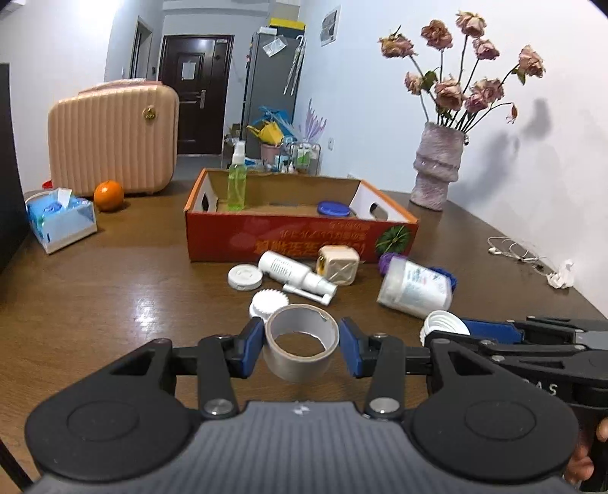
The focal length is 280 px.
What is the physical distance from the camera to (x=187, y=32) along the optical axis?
3.219m

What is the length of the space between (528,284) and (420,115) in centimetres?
89.4

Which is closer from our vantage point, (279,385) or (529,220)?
(279,385)

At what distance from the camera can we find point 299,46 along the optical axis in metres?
2.471

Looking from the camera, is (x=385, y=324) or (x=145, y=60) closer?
(x=385, y=324)

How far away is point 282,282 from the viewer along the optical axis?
0.333m

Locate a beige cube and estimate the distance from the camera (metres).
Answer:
(338, 264), 0.335 metres

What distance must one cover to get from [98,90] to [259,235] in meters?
0.529

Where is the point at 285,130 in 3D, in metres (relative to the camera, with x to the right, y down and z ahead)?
(-0.164, -1.154, 2.478)

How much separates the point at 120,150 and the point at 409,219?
560mm

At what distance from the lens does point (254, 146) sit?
9.670ft

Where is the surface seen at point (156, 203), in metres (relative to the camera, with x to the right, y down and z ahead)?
(-0.295, -0.103, 0.513)

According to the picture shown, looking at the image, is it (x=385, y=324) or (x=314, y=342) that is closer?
(x=314, y=342)

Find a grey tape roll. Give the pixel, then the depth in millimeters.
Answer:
(300,348), 254 millimeters

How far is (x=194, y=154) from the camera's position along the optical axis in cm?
434.4

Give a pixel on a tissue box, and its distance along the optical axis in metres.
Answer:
(61, 219), 0.308 metres

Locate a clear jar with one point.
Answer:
(416, 291)

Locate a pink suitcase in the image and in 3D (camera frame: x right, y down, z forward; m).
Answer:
(114,139), at (-0.379, -0.231, 0.445)

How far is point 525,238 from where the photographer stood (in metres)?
0.613

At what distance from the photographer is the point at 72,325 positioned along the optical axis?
0.700 ft

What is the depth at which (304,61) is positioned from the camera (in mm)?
2505

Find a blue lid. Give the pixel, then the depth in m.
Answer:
(333,208), 0.558 m

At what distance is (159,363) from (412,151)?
126.5cm
